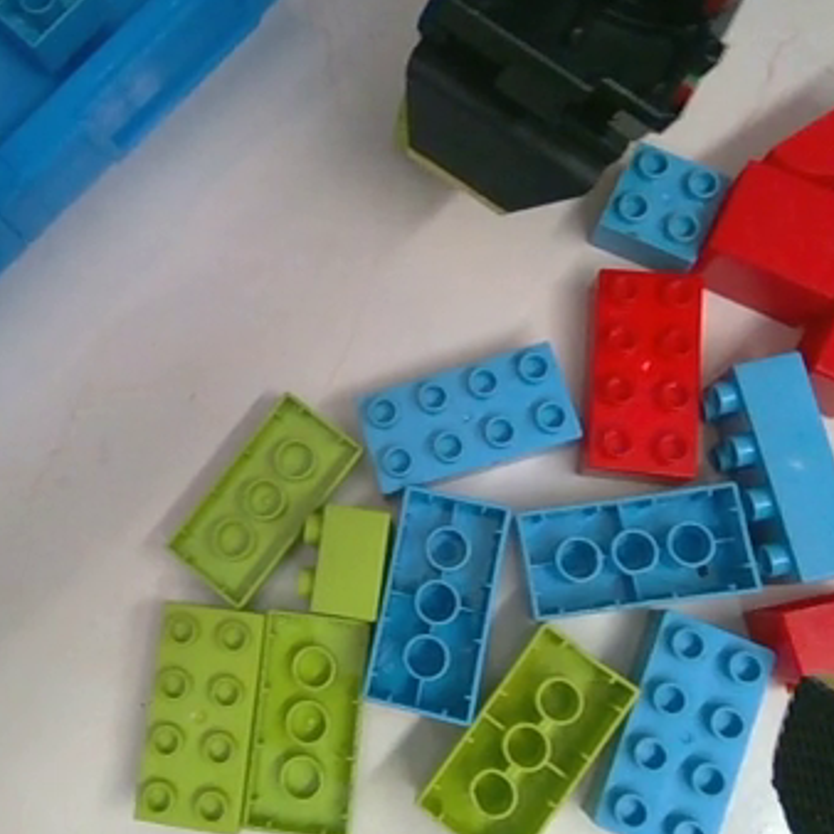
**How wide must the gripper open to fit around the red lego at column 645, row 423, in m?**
0.032m.

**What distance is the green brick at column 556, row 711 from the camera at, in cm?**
27.6cm.

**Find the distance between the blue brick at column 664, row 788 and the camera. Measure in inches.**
10.5in.

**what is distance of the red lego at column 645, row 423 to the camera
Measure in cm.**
29.1cm.

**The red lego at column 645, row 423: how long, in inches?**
2.5in.

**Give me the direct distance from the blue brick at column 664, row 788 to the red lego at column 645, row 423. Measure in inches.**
4.0in.

